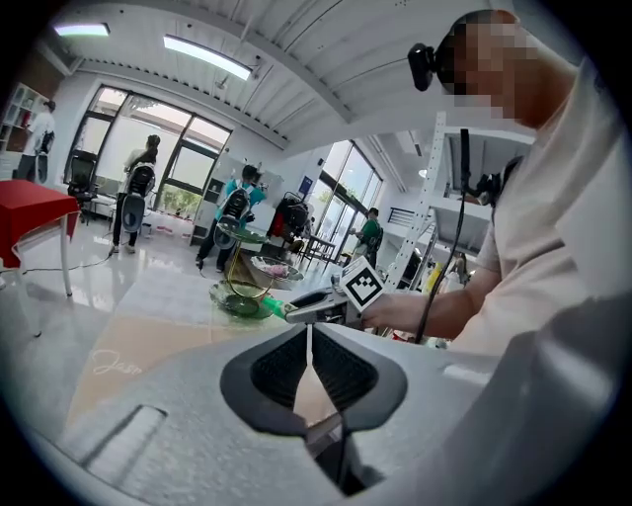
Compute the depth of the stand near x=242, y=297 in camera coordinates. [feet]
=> 1.7 ft, roughly.
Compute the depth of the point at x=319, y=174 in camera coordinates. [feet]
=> 12.8 ft, roughly.
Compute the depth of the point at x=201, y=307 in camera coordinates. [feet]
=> 1.3 ft, roughly.
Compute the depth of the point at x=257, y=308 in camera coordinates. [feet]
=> 1.7 ft, roughly.
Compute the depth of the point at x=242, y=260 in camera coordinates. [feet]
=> 8.6 ft, roughly.
